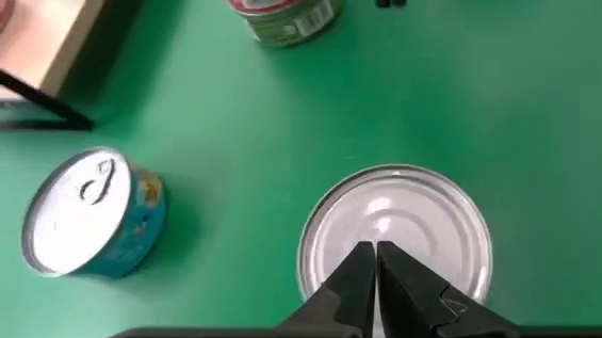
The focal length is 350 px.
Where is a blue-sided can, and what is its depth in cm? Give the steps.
Pixel: (92, 213)
Endpoints: (61, 276), (128, 162)
Size in pixels = sqrt((128 - 61)^2 + (276 - 162)^2) = 132 px
Physical size: about 7.5 cm
Distance = focal length * physical size / size in pixels = 350 * 7.5 / 132 = 19.9 cm
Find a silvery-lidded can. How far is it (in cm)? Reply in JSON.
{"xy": [427, 230], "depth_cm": 14.4}
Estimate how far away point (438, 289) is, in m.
0.072
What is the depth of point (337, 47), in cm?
24.6
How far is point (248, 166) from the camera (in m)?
0.231
